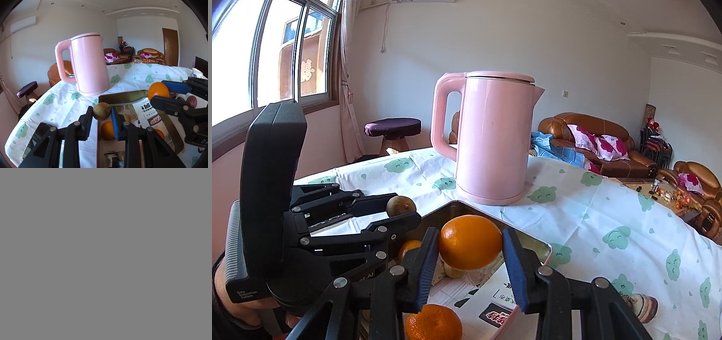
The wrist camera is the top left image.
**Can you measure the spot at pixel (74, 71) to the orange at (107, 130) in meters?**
Roughly 0.231 meters.

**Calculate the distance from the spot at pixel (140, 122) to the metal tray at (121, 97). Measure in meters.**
roughly 0.091 meters

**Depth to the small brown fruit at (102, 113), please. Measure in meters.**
Approximately 0.102 meters.

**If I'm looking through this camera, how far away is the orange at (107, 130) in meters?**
It's about 0.134 meters away.

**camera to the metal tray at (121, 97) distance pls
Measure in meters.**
0.222 meters from the camera.

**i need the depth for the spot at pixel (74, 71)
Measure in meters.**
Estimated at 0.277 meters.

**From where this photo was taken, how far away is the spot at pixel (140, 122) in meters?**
It's roughly 0.165 meters from the lens.

